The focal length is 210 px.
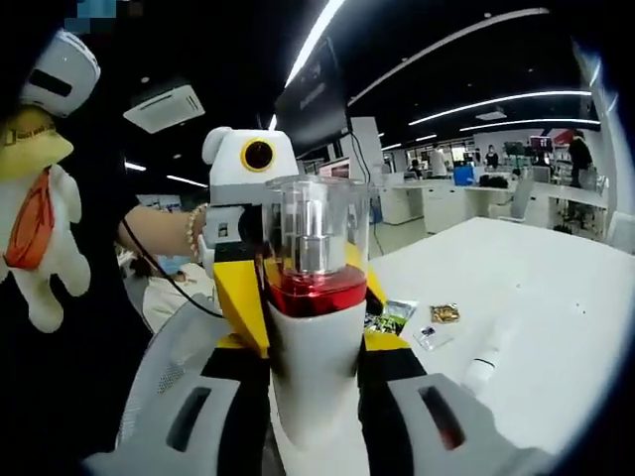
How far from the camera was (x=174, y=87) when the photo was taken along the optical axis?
1.59 m

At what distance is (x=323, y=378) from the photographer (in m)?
0.07

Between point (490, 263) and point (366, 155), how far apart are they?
4693 mm

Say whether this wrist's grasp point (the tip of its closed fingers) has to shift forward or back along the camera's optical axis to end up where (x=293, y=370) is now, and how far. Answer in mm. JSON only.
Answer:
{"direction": "back", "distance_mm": 53}

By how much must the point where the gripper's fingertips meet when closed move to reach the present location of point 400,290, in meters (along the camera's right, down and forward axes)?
(0.212, 0.079, 0.378)

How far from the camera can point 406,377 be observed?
59mm

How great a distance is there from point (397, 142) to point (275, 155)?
20.003ft

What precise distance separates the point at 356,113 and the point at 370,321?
5189 mm

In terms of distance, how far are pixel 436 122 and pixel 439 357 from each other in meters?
6.20

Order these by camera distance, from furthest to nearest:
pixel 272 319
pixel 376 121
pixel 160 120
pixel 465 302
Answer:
pixel 376 121 > pixel 160 120 > pixel 465 302 > pixel 272 319

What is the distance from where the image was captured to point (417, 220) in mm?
3741

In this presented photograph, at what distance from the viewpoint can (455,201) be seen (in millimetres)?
2238

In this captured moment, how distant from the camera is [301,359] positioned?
73 millimetres

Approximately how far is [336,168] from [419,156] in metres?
5.19

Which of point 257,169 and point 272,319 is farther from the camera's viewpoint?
point 257,169

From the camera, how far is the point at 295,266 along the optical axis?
7.2cm

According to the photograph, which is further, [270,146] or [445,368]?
[445,368]

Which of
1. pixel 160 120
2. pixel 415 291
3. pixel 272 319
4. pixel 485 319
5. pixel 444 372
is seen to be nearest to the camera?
pixel 272 319

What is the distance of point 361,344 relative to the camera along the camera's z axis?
0.09m

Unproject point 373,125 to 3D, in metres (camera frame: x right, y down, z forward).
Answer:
(1.480, -2.851, 4.582)

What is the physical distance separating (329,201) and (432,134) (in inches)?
249.57

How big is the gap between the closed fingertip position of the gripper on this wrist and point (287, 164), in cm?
12.8

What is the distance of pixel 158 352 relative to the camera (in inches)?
8.19

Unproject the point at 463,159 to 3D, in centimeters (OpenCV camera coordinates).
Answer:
(414.9, -221.7, 444.8)

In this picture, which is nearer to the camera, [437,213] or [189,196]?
[437,213]

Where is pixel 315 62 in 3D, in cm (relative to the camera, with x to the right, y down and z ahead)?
(0.1, -61.8, 54.5)

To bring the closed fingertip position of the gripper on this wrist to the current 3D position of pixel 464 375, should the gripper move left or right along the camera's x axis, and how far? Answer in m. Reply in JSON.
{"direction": "right", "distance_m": 0.219}
